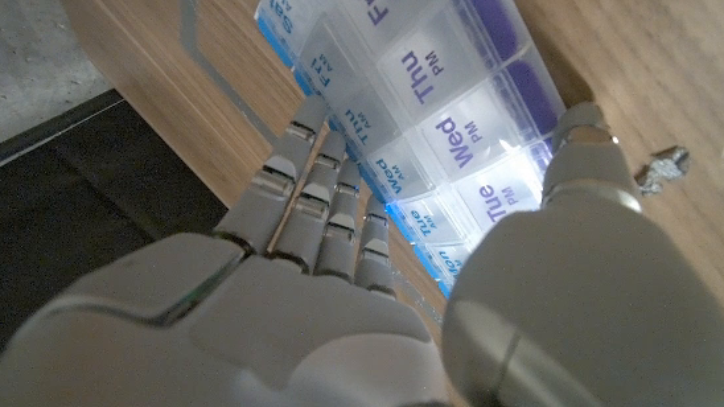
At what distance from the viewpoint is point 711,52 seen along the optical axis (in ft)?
0.287

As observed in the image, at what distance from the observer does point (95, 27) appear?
0.358 meters

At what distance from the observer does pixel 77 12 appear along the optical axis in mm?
365

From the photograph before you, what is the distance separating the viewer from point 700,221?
4.49 inches

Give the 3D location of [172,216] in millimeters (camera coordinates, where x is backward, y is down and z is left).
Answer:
(-462, 18, 291)

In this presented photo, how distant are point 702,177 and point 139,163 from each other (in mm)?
598

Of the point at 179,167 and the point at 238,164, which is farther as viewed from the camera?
the point at 179,167

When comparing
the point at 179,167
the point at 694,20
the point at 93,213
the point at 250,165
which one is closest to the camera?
the point at 694,20

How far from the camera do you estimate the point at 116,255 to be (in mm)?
419

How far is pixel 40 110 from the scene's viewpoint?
0.452 metres

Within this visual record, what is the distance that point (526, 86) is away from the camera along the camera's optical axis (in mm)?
102

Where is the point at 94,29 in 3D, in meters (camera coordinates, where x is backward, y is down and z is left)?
(-0.365, -0.192, 0.319)

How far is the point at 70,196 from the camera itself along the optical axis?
42.2cm

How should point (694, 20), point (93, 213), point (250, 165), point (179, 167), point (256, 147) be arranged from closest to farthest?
point (694, 20)
point (256, 147)
point (250, 165)
point (93, 213)
point (179, 167)

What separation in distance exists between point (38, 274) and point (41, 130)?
7.61 inches

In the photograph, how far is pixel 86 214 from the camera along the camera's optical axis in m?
0.422

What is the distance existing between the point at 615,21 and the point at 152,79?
0.422 m

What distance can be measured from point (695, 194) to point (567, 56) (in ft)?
0.235

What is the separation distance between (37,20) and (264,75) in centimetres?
38.3

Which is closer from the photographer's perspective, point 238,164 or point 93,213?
point 238,164

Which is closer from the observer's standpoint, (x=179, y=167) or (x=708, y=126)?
(x=708, y=126)

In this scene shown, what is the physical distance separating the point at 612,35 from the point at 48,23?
0.586 m

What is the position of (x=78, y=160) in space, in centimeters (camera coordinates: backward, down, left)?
(-43.9, -5.7, 40.8)
